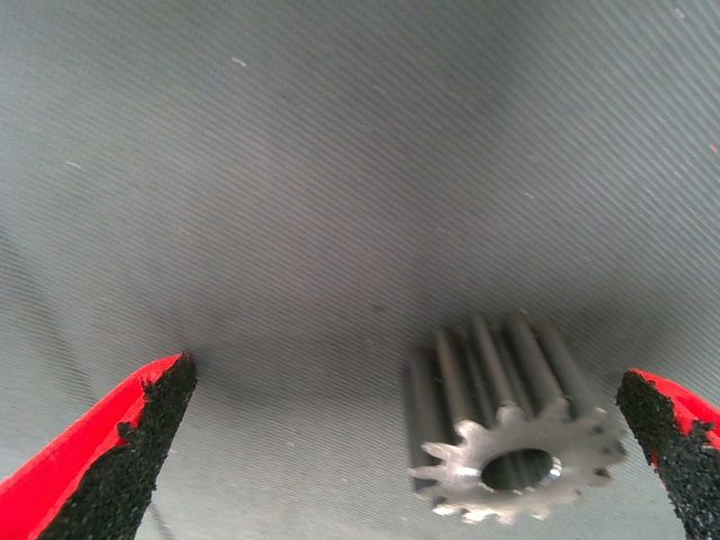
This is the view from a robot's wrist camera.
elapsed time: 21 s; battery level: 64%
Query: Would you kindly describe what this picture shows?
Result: A small metal gear rests on a grey, finely ribbed surface, with red and black gripper fingertips at the left and right edges.
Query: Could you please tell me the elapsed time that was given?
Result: 21 s
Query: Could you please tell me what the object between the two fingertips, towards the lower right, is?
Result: A metal gear
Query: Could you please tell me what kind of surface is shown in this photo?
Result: A grey, finely ribbed surface
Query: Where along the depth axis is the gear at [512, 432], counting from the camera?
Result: Approximately 7.1cm.
